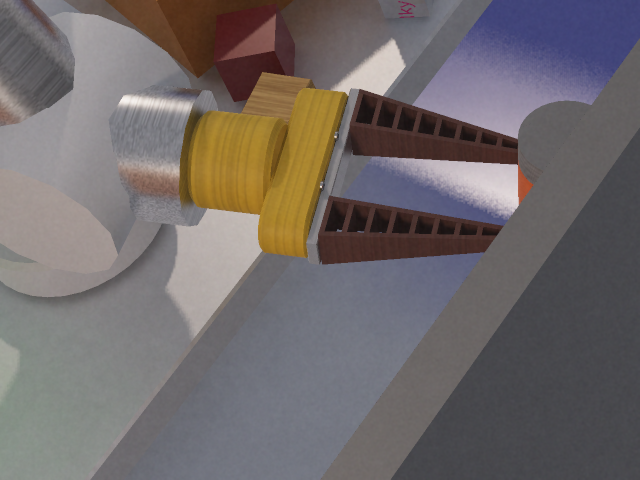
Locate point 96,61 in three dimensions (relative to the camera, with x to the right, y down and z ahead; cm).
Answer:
(-11.6, -9.3, 96.6)

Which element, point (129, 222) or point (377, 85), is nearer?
point (129, 222)

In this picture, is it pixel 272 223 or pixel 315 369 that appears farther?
pixel 315 369

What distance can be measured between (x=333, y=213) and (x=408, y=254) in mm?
44

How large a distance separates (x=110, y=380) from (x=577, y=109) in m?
0.33

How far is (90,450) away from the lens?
3.459ft

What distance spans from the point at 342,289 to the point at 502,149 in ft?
3.17

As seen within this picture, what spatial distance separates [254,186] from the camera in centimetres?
95.2

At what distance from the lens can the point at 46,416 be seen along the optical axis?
107.7cm

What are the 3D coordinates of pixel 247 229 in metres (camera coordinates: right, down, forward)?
(-0.043, -0.006, 1.114)

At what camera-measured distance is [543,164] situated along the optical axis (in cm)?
89.4

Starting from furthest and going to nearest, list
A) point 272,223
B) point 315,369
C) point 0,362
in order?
point 315,369 > point 0,362 > point 272,223

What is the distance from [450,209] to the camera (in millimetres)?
1936

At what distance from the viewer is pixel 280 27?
1.16 metres

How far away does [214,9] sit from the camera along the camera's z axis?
1.18 meters

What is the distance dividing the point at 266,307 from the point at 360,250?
1002 millimetres

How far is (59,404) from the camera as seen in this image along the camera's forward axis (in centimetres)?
108.0
